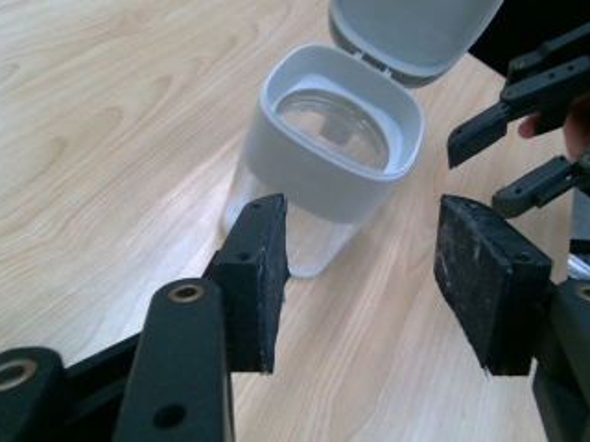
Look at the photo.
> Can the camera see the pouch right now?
no
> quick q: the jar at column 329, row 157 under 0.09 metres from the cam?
no
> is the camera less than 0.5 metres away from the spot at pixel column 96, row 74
yes
